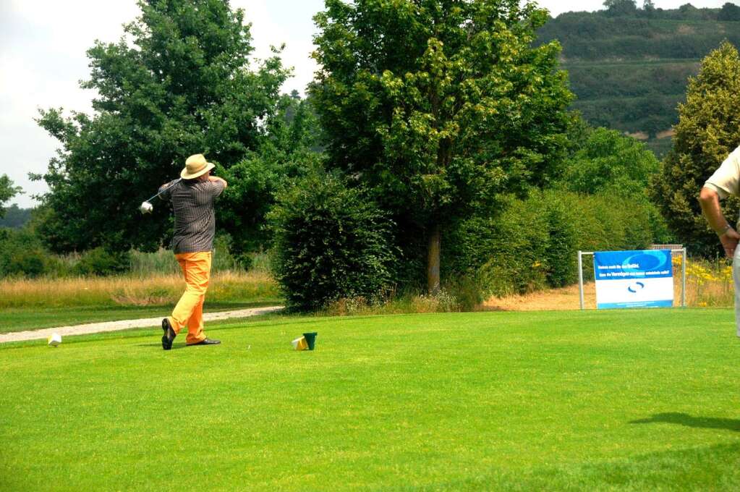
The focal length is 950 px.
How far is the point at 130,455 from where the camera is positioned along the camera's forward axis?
19.4 feet

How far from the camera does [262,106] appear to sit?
111 feet

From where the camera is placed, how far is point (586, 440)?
19.1 feet

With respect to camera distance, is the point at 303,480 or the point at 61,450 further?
the point at 61,450

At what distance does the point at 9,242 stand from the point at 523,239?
42042 mm

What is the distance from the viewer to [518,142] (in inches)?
1078

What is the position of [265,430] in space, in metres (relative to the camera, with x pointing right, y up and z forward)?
(-0.72, -1.27, 6.51)

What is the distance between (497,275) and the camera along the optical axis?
32688 mm

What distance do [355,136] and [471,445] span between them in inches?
840

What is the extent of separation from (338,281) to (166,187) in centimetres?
1209

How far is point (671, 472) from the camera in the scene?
5.01 metres

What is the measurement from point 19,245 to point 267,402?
61072 mm

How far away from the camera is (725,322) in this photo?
49.5 feet

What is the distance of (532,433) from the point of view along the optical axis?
612 centimetres

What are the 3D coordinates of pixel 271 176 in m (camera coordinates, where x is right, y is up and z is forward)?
(-3.27, 2.32, 31.41)

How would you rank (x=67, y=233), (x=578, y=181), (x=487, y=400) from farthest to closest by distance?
(x=578, y=181), (x=67, y=233), (x=487, y=400)

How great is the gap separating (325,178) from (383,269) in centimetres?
301

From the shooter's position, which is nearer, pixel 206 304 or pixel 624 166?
pixel 206 304

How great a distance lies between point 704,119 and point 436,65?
24.0 m

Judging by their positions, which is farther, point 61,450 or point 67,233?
point 67,233

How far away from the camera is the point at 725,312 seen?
739 inches

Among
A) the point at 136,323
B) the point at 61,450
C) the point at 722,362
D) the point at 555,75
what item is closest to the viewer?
the point at 61,450

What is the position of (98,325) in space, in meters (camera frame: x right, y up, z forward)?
(-6.77, -1.97, 23.55)
